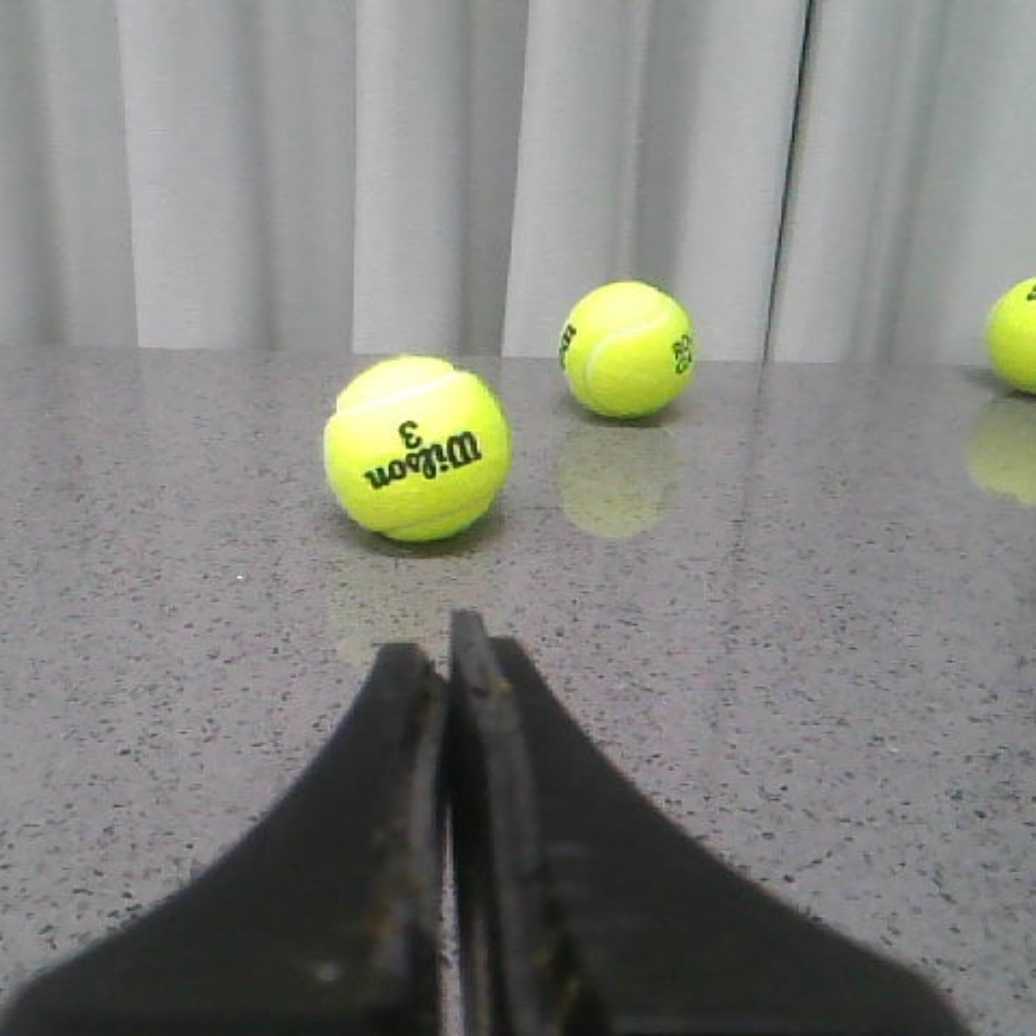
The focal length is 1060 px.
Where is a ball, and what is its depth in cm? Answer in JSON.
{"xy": [415, 437], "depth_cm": 36.5}
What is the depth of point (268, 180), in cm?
64.0
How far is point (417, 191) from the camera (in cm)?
62.7
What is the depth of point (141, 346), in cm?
66.8
